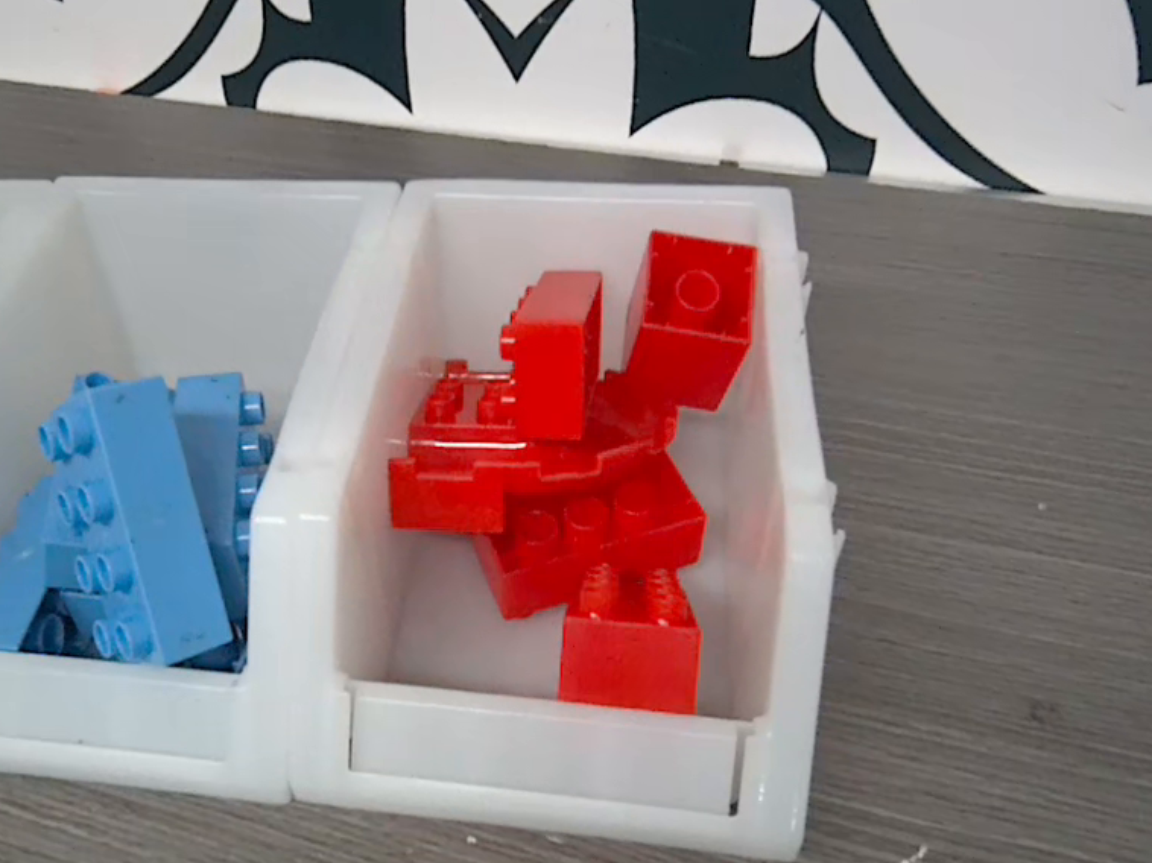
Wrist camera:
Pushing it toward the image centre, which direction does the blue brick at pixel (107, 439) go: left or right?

Right.

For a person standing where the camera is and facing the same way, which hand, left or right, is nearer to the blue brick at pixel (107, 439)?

Left.

